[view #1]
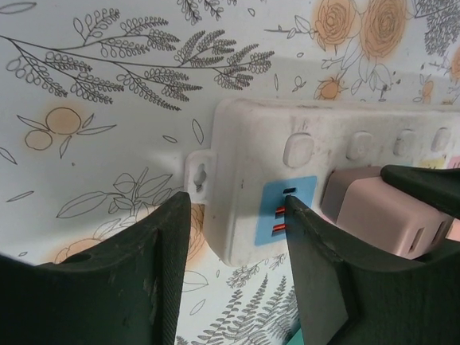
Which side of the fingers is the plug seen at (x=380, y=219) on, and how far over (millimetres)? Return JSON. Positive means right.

{"right_mm": 62}

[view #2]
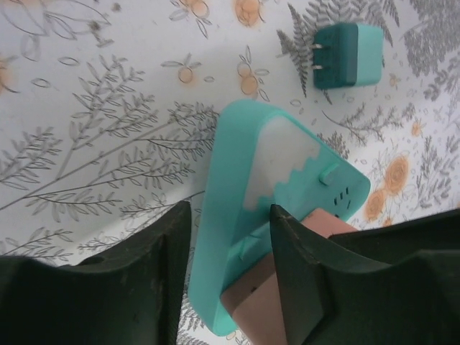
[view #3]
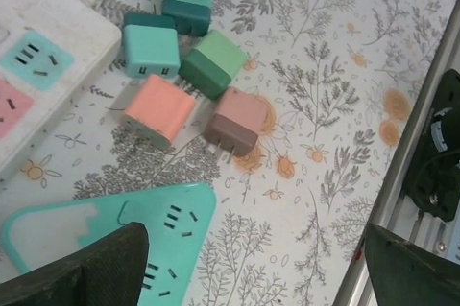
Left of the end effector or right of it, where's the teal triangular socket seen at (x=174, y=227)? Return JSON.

{"estimate": "left"}

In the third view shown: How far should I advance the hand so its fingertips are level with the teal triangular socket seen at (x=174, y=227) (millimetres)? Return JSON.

{"estimate_mm": 61}

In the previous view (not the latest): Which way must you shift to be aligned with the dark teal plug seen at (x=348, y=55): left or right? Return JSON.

{"estimate": "right"}

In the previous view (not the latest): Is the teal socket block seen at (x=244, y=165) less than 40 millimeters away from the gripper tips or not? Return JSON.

{"estimate": true}

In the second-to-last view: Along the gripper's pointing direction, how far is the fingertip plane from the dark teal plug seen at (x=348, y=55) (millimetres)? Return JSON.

{"estimate_mm": 94}

